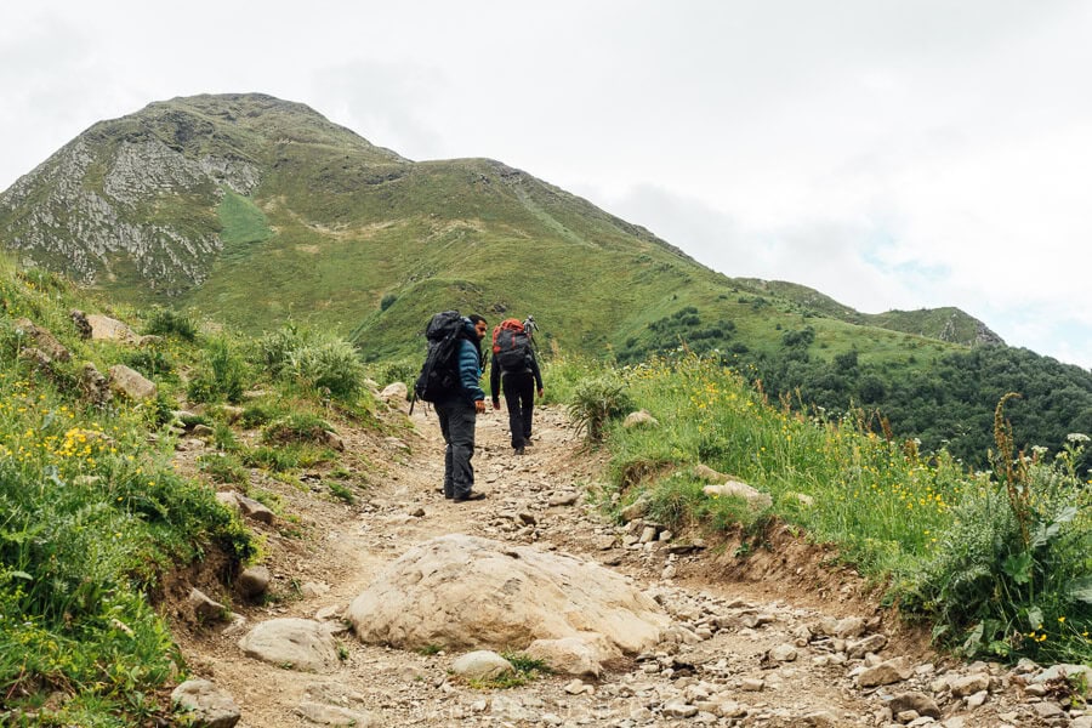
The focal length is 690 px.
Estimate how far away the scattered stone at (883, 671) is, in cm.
415.2
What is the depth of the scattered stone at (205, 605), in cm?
477.3
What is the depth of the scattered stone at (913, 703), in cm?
373.6
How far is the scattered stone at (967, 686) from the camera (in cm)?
370.5
